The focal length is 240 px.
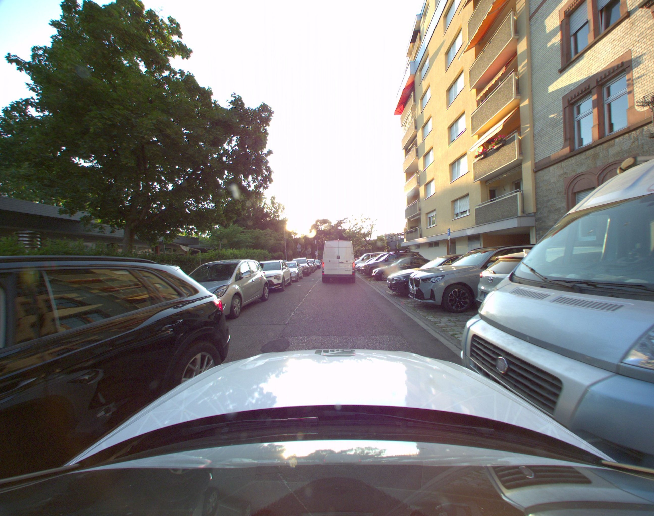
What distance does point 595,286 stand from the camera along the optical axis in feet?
5.76

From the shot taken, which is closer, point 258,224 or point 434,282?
point 434,282

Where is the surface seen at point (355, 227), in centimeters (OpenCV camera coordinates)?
(610, -729, 6188)

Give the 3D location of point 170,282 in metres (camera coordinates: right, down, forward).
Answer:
(-1.58, 0.25, 2.40)

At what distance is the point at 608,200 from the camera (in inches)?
91.3

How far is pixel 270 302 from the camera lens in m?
8.83

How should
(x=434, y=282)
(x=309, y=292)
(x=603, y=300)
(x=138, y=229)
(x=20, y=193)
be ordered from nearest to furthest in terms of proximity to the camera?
(x=603, y=300) < (x=434, y=282) < (x=309, y=292) < (x=138, y=229) < (x=20, y=193)

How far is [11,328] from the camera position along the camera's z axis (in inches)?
53.9

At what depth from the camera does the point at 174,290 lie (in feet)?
7.78

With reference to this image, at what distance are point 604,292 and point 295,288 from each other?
11.5 m

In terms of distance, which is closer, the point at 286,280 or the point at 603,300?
the point at 603,300

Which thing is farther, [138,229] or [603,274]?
[138,229]

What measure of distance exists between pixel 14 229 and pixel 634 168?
65.4 ft

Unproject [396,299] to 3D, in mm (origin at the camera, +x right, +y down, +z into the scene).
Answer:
(2293, 1511, 8647)

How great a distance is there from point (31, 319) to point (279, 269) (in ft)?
35.2

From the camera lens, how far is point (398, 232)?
68.9 meters

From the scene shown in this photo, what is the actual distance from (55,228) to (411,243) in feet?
86.2

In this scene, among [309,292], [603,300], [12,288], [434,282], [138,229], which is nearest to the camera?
[12,288]

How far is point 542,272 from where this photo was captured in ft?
7.77

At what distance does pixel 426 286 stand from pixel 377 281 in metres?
8.97

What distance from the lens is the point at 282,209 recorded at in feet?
217

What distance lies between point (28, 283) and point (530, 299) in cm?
344

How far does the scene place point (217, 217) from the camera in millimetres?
15717
